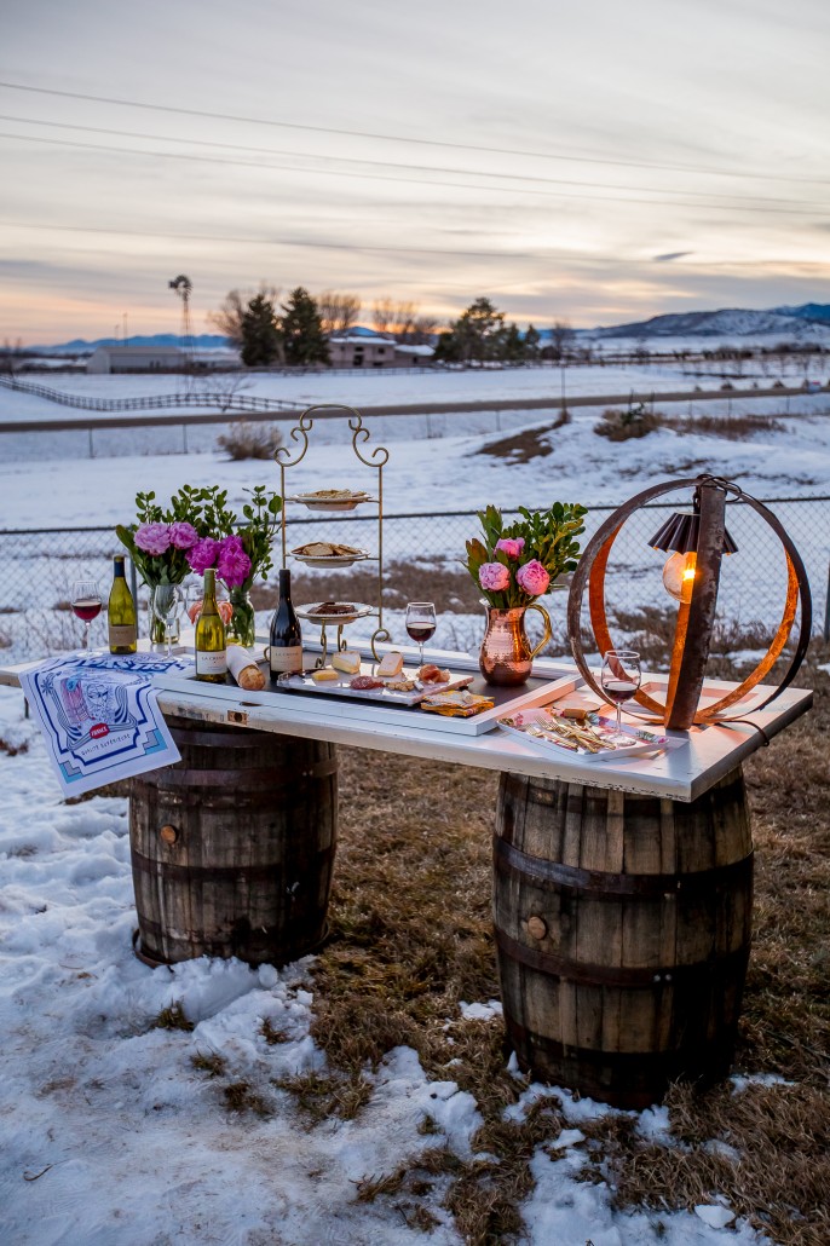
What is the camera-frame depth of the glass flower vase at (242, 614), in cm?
435.5
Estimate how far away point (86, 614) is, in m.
4.508
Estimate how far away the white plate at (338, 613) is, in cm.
400.4
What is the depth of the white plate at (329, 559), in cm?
397.2
